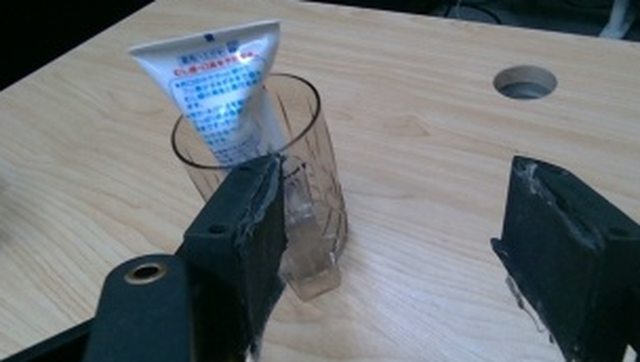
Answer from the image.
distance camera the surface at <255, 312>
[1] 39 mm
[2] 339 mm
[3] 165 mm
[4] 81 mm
4
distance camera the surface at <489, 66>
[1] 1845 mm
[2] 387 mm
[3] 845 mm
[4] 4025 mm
2
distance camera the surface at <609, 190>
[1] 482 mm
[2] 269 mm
2
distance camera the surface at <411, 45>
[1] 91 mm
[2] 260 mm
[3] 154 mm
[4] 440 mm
4
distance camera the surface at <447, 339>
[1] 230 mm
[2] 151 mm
1
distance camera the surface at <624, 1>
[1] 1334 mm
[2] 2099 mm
1
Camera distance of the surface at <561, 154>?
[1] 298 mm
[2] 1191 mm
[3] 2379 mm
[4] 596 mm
1
